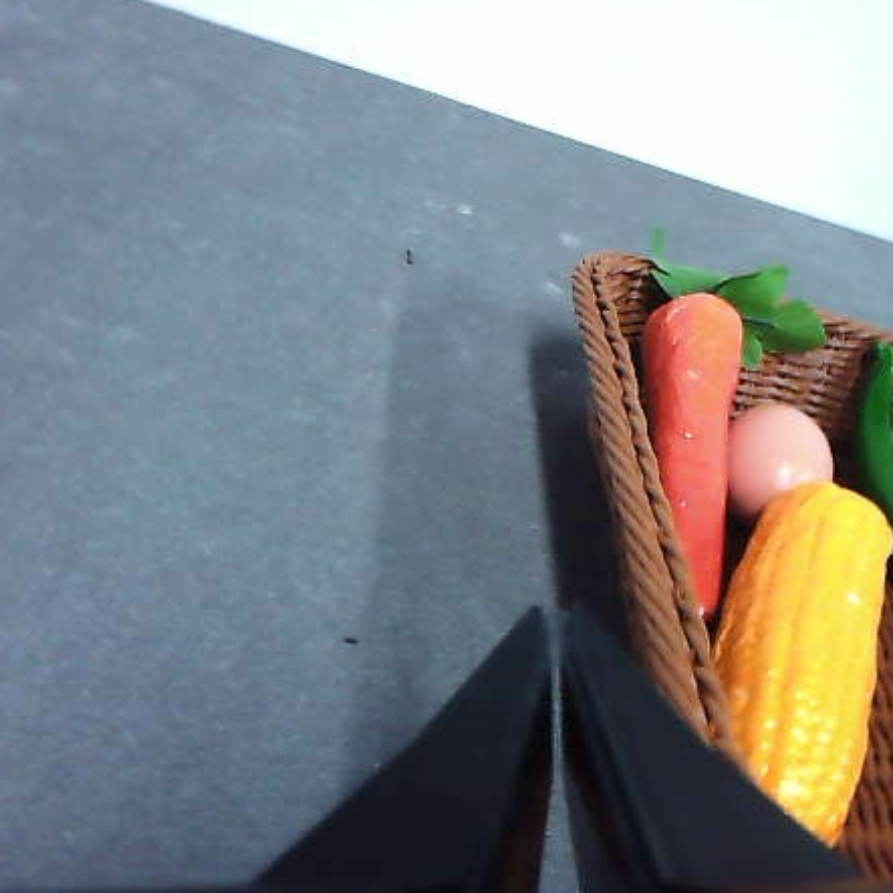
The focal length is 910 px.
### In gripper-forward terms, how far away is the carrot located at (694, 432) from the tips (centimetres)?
20.1

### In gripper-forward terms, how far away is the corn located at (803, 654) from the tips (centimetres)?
9.9

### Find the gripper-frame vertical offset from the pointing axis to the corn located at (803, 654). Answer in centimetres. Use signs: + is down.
7.4

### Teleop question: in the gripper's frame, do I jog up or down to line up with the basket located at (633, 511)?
down

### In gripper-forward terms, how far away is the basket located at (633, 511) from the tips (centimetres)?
12.2

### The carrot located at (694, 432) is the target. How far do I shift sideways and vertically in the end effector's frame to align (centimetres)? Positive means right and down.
(4.8, 5.2)

